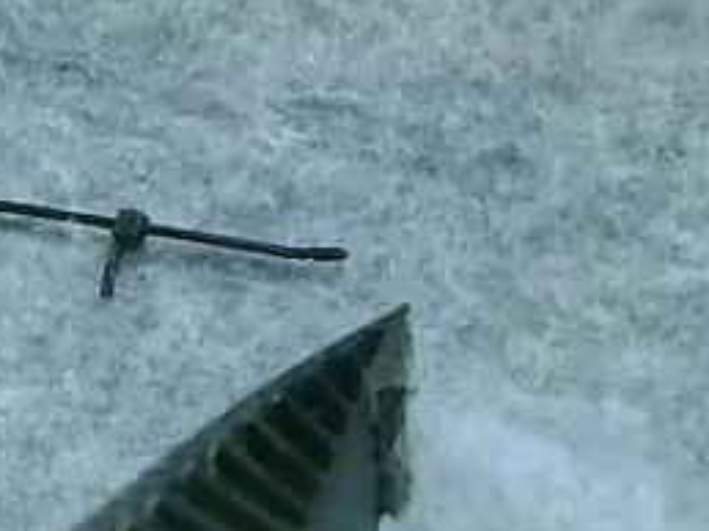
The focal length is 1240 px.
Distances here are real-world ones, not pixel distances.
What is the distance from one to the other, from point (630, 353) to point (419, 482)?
1.44 inches

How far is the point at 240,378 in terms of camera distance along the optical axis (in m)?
0.19

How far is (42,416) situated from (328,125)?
6.2 centimetres

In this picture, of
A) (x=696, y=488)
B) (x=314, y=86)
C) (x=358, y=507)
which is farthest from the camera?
(x=314, y=86)

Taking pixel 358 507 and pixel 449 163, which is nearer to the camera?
pixel 358 507

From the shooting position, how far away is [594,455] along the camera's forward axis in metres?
0.18

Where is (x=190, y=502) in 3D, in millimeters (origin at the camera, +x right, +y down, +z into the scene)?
(-13, 19, 106)

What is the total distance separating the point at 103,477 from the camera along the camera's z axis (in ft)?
0.63

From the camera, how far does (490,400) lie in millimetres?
185

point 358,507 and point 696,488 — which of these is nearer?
point 358,507

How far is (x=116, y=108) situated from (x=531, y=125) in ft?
0.22

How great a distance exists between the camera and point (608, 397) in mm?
183

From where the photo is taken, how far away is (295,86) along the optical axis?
0.20 metres

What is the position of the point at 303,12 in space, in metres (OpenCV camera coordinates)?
(-0.008, -0.042, 0.204)

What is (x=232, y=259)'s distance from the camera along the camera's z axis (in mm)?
196

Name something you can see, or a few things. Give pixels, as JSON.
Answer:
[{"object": "black zip tie", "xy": [130, 229]}]

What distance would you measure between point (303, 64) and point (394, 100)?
16 mm

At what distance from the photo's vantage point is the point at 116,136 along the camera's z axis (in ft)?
0.67
